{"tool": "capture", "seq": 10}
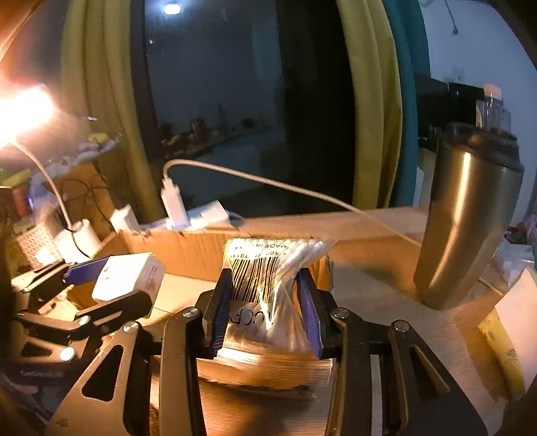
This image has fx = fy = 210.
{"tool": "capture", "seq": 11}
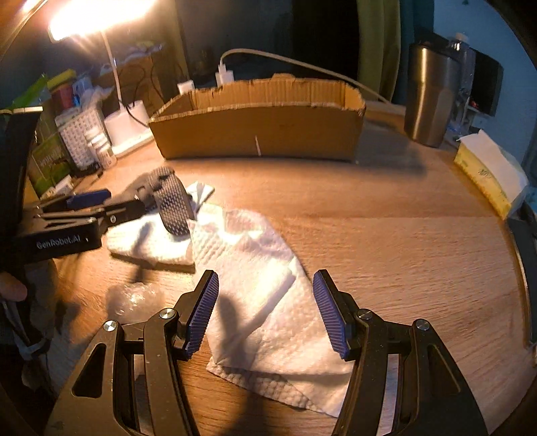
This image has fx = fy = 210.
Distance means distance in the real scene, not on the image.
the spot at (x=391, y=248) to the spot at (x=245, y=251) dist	11.4 centimeters
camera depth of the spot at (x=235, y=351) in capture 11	10.2 centimeters
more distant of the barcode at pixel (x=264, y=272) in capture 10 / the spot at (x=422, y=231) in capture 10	the spot at (x=422, y=231) in capture 10
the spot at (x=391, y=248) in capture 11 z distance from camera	14.2 centimeters
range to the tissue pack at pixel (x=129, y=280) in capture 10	11.6 centimeters
